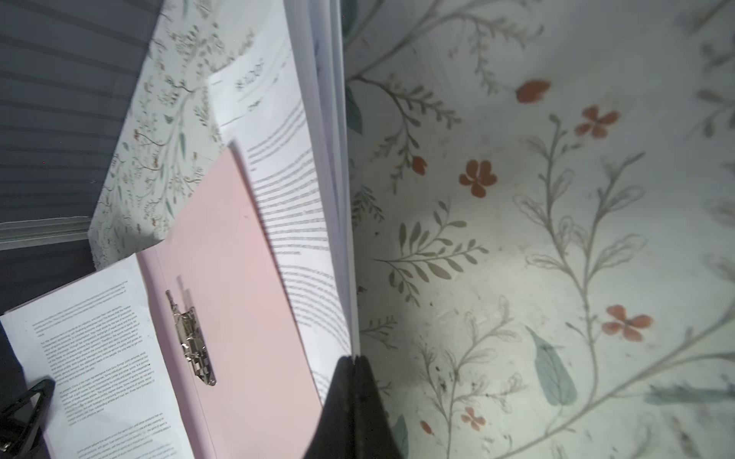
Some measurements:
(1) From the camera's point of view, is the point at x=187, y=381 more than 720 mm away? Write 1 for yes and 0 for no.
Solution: 0
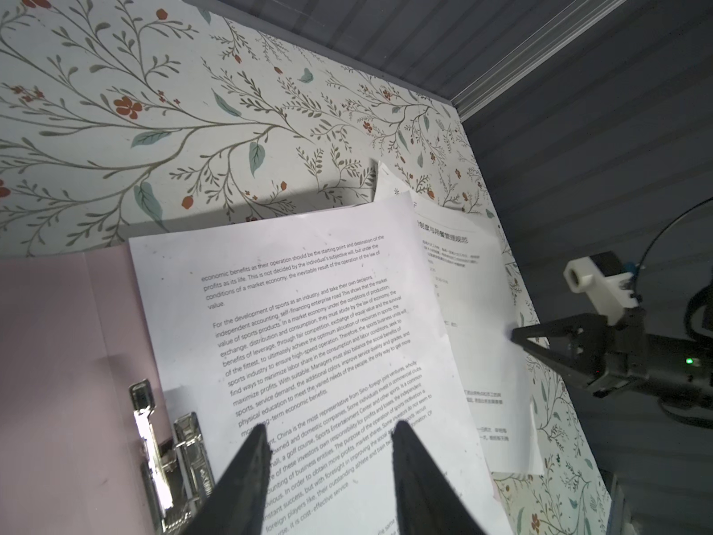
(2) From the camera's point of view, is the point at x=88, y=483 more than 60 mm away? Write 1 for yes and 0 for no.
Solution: 1
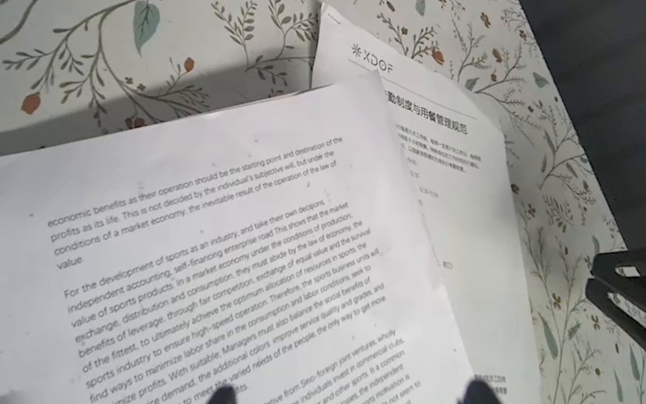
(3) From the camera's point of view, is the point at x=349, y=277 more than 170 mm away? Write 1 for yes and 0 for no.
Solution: 1
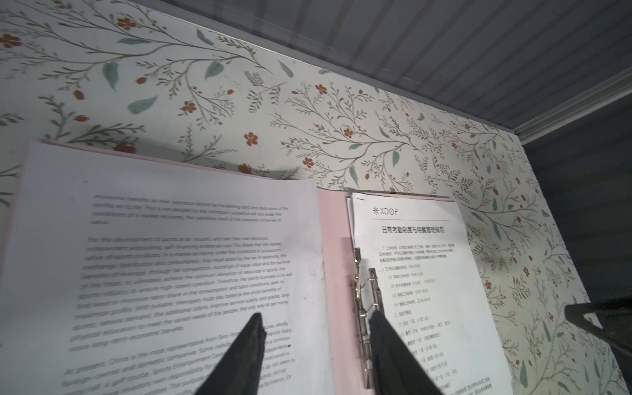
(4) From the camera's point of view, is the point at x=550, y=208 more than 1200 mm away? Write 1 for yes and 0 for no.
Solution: 0
